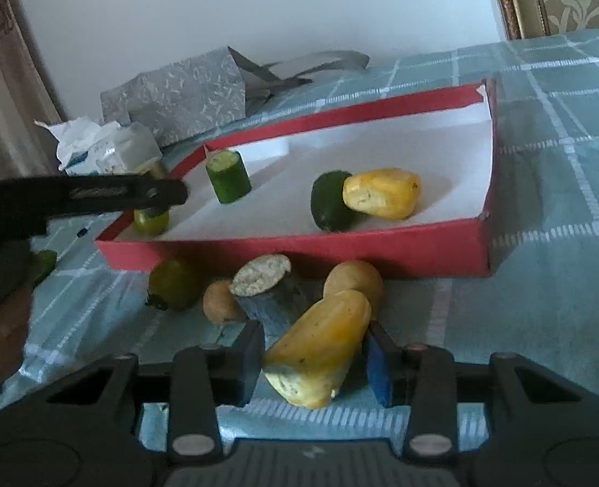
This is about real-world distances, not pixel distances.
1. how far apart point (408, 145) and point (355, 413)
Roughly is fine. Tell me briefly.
0.24 m
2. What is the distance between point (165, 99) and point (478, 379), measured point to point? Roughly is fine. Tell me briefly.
Around 0.65 m, point to point.
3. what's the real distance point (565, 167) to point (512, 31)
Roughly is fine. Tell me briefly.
I get 0.49 m.
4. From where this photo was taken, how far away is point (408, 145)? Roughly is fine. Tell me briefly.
It's about 0.32 m away.
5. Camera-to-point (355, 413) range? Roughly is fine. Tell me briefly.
Approximately 0.15 m.
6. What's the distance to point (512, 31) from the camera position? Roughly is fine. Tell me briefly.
Close to 0.55 m.
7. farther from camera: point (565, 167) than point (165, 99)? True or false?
false
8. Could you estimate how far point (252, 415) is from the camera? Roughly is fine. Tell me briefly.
About 0.17 m.
